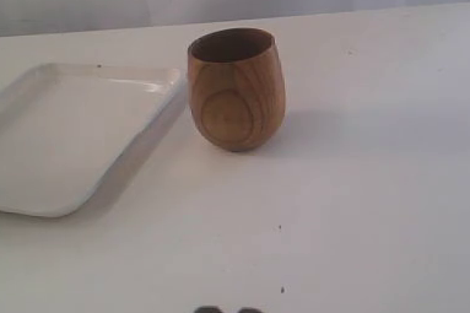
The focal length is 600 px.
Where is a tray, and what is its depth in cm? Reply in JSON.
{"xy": [38, 142], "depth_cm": 53.8}
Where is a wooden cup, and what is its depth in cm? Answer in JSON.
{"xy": [236, 90], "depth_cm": 44.3}
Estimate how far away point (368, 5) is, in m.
0.746
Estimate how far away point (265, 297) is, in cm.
34.6
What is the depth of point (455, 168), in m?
0.423
